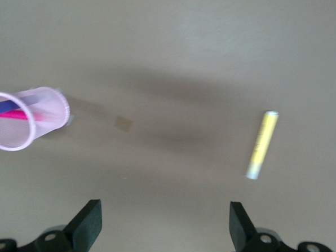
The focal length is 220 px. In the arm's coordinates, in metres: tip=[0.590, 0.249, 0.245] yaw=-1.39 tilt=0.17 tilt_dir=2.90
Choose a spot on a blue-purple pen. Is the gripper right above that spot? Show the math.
Blue-purple pen: at (11, 106)
Going straight down, the gripper lands at: (184, 121)
Error right in the image ~ -0.254 m
Error up in the image ~ 0.044 m
Image right, in the arm's axes = (cos(yaw), sin(yaw)) = (cos(-1.39), sin(-1.39)) = (0.180, -0.984)
Image up, in the arm's axes = (-sin(yaw), cos(yaw)) = (0.984, 0.180)
Move = error right * image right + error up * image up = -0.254 * (0.180, -0.984) + 0.044 * (0.984, 0.180) = (-0.002, 0.258) m
Target = tip + move = (0.590, 0.249) + (-0.002, 0.258) = (0.588, 0.507) m
Length of the move = sqrt((-0.002)**2 + 0.258**2) = 0.258 m
Lined up (within 0.02 m)? 0.258 >= 0.02, so no
